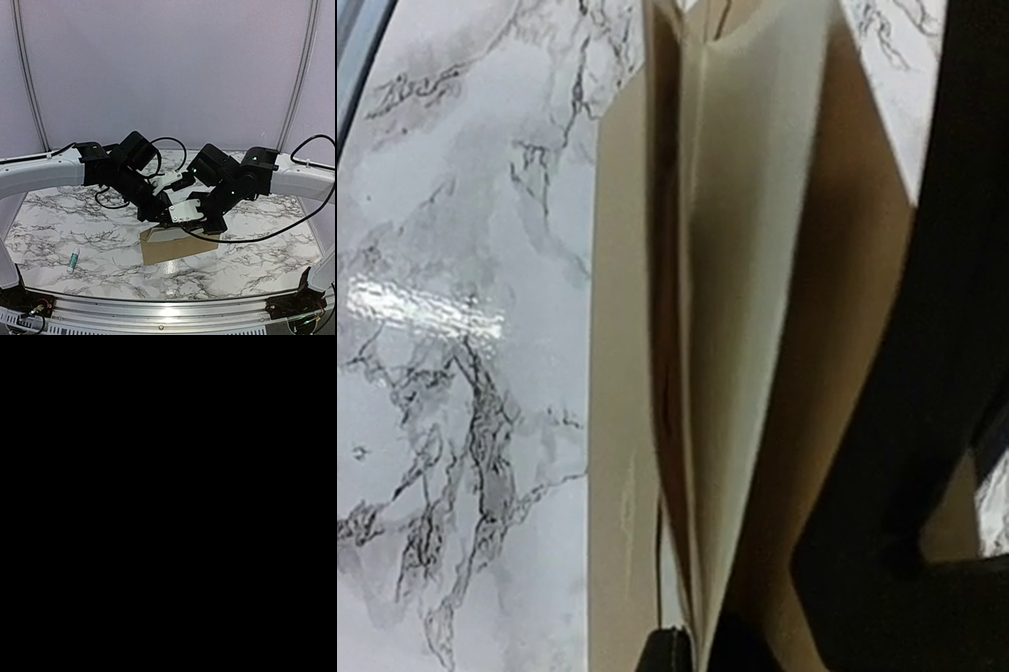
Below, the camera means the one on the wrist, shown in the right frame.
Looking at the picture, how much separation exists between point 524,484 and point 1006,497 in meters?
0.231

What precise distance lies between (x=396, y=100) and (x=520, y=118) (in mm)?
50

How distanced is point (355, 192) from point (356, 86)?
0.143 feet

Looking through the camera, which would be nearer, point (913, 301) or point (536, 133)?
point (913, 301)

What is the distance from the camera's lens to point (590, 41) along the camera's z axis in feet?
0.785

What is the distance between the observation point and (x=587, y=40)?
0.239 m

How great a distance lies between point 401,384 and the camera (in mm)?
228

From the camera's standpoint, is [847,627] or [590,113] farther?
[590,113]

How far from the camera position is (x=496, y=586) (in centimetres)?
23.8

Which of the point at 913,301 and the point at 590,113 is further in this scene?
the point at 590,113

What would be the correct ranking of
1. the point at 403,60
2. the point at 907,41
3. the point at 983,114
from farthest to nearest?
the point at 907,41 > the point at 403,60 > the point at 983,114

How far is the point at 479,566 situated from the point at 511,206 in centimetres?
14.0

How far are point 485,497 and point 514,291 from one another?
7.9 centimetres

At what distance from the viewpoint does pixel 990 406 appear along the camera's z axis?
5.4cm

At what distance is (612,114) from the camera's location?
9.32 inches

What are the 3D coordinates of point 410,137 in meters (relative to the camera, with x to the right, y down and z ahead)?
(-0.100, -0.076, 0.226)

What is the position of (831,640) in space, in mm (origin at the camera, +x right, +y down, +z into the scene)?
(17, 32, 61)

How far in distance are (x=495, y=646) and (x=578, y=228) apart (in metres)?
0.172

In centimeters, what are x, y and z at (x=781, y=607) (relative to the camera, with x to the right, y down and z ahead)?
(1.4, 3.6, 8.0)

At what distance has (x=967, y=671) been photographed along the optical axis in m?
0.045

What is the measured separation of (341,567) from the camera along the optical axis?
0.224m

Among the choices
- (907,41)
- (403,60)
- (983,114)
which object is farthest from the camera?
(907,41)

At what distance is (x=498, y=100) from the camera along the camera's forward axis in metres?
0.232
